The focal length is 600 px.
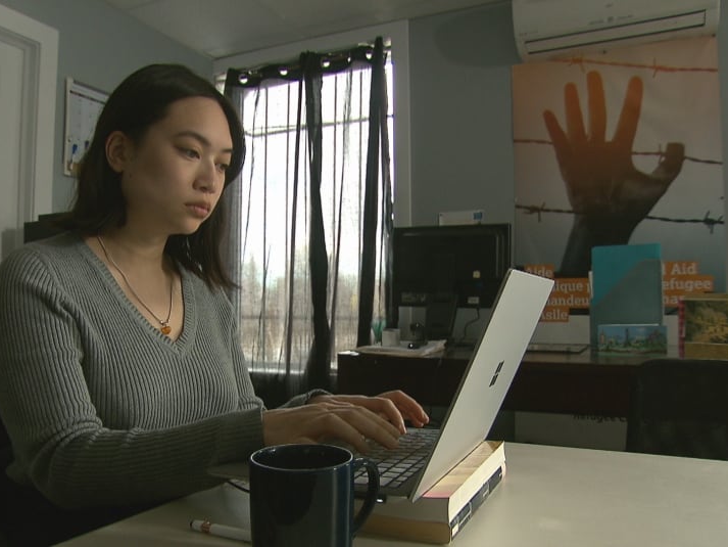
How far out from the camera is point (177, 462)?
0.68m

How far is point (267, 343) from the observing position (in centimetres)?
340

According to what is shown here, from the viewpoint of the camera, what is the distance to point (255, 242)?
3.47 meters

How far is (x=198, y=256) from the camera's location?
1.22 m

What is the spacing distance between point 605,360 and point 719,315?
0.40 m

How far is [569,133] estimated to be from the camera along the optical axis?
2.88 m

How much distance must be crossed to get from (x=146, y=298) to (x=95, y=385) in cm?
21

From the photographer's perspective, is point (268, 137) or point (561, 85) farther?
point (268, 137)

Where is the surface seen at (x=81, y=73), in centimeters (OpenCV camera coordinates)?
(-140, -99, 293)

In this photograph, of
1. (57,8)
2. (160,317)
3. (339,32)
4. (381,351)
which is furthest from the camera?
(339,32)

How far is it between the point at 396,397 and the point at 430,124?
2.54m

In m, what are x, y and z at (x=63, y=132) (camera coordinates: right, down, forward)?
(-1.44, -0.68, 2.84)

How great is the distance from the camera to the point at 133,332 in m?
0.92

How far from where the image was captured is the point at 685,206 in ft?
8.78

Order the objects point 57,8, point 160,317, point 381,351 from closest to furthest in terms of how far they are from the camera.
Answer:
point 160,317 < point 381,351 < point 57,8

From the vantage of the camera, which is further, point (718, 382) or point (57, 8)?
point (57, 8)

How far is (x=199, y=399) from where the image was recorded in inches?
38.4

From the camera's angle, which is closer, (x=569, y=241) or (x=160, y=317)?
(x=160, y=317)

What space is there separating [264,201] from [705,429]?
271 cm

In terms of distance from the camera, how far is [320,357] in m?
3.21

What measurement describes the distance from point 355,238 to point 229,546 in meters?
2.69

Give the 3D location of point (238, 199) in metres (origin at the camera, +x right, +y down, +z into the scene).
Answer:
(-0.74, -0.44, 3.52)

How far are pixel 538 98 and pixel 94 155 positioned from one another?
2.40m
